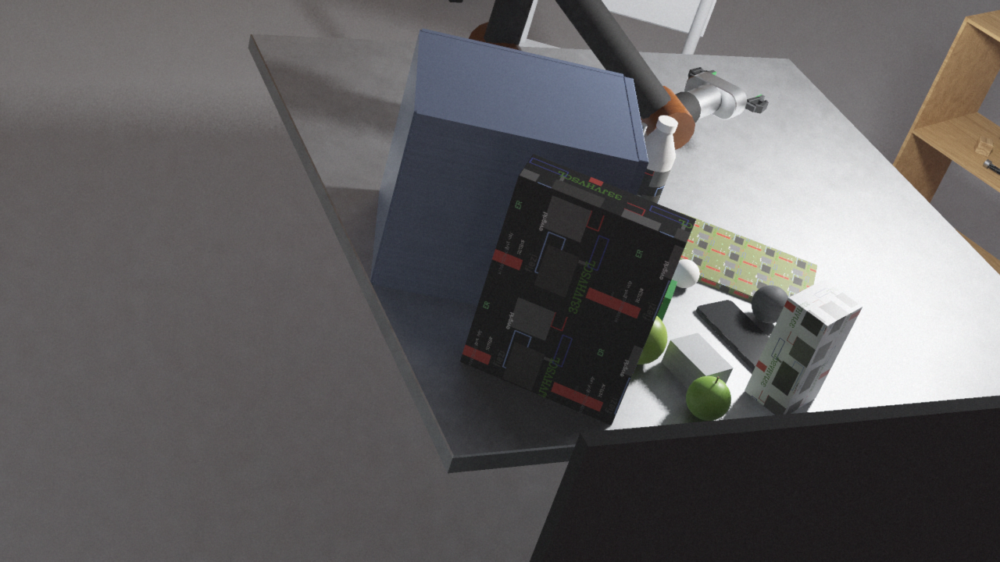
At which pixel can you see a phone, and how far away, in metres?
(735, 329), 2.072 metres

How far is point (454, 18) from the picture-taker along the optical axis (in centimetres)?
437.3

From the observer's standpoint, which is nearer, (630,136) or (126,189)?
(630,136)

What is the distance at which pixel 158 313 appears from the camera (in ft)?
9.618

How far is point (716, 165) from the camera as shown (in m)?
2.473

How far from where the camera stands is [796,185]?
8.168 feet

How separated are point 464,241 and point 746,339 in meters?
0.451

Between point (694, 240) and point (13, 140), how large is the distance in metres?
1.782

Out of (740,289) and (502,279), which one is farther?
(740,289)

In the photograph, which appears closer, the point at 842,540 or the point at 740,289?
the point at 842,540

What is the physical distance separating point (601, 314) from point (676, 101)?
0.631 meters

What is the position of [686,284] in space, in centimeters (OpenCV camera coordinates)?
(27.6, 0.5, 211.7)

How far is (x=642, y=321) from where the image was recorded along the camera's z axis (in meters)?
1.744

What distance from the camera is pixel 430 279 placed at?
6.383ft

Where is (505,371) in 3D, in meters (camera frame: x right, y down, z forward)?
(0.008, 0.118, 1.849)

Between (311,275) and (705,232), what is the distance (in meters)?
1.168

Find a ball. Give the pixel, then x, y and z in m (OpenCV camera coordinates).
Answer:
(686,274), at (0.275, -0.010, 2.110)

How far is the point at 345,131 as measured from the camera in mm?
2248

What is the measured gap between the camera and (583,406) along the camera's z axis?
1.838 meters
